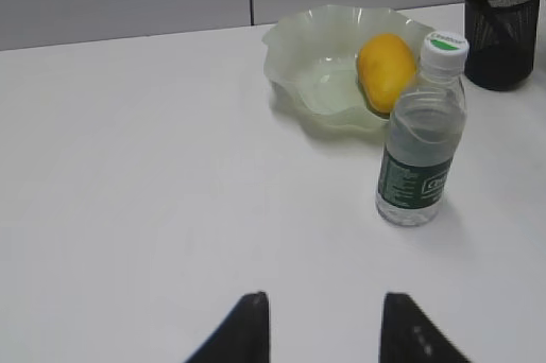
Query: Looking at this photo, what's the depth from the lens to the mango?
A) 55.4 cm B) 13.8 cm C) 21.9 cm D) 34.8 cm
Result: A) 55.4 cm
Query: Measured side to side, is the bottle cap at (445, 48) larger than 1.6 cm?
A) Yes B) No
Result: A) Yes
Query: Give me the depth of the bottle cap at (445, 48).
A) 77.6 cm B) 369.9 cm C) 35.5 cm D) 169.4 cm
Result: C) 35.5 cm
